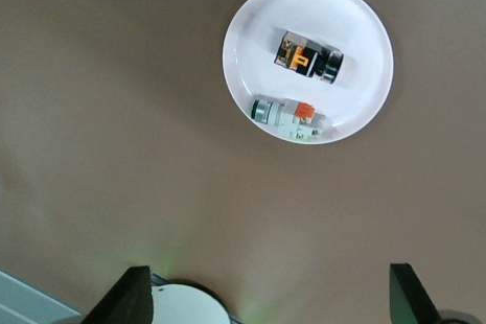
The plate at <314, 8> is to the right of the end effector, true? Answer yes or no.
yes
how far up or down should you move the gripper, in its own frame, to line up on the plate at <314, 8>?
Move 14.8 cm up.
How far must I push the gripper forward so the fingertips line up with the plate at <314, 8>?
Estimated 26.7 cm.
